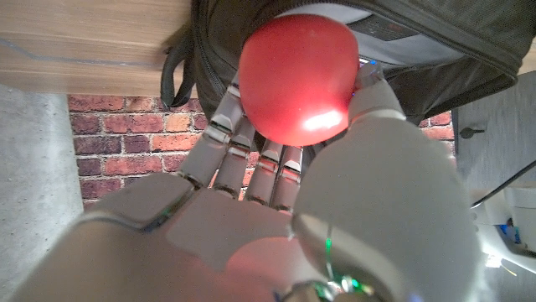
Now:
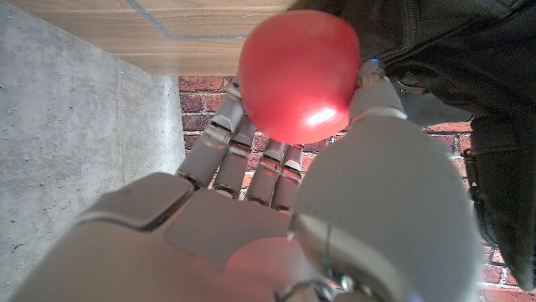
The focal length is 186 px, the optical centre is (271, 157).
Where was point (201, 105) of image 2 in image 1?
[98, 126]
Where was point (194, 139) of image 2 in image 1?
[91, 164]
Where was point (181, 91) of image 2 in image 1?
[71, 111]
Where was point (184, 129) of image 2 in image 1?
[77, 153]
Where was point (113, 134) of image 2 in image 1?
out of view
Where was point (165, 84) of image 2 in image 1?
[48, 102]
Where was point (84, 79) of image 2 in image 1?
out of view
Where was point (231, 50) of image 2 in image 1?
[121, 74]
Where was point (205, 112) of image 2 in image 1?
[104, 134]
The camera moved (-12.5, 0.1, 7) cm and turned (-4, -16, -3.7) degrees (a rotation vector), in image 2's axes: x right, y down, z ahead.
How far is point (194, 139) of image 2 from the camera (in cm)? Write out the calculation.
Match in image 1: (91, 164)
Lens distortion: small
With the camera's turn undone = (91, 164) rotated by (4, 16, 3.7) degrees = (172, 143)
Shift in x = 172 - 194 = -22 px
Pixels from centre = 172 - 271 = -99 px
Depth = (focal length * move right - pixels from centre * move ahead) / shift = (186 * (-12.5) - (-99) * 7) / (-22) = (-2325 - (-693)) / (-22) = -1632 / (-22) = 74.2 cm
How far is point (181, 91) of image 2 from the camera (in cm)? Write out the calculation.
Match in image 1: (71, 111)
Lens distortion: small, but non-square pixels can throw off triangulation
Estimated depth ~ 71.4 cm
